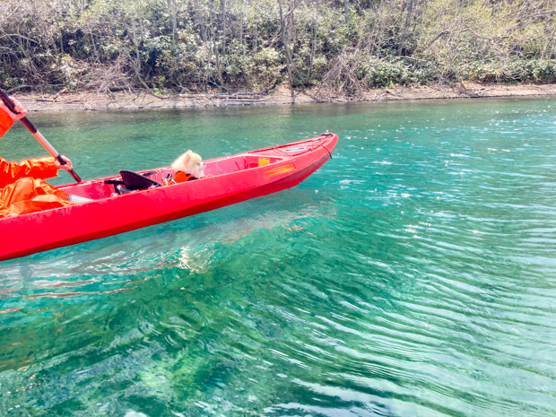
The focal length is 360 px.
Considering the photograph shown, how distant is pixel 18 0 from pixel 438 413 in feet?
98.3

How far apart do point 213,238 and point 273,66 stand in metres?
22.5

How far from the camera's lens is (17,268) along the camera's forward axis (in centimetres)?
480

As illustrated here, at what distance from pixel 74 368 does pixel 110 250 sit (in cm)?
244

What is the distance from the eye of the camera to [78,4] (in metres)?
25.2

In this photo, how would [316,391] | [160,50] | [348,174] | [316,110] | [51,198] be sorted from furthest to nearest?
1. [160,50]
2. [316,110]
3. [348,174]
4. [51,198]
5. [316,391]

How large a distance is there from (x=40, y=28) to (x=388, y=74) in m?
23.6

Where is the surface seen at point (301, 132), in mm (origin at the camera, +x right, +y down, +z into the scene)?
(913, -2930, 13781)

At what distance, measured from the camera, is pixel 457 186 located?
7.16 metres

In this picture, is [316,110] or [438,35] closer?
[316,110]

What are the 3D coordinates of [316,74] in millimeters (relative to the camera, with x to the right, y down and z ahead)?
(2737, -9597, 25750)

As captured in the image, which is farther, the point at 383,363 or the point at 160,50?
the point at 160,50

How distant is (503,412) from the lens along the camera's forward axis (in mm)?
2467

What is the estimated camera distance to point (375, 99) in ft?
78.1

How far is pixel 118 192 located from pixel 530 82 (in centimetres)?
3006

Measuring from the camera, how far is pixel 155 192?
558 cm

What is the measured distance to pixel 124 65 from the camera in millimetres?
24547

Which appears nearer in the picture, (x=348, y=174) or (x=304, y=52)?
(x=348, y=174)

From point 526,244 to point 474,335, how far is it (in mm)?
2213

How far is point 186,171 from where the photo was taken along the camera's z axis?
19.6ft

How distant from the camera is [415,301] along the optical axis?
3676 mm

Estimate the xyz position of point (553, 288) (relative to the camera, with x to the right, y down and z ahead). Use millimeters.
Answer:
(2895, 838, 3764)

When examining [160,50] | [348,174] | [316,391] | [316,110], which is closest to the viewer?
[316,391]
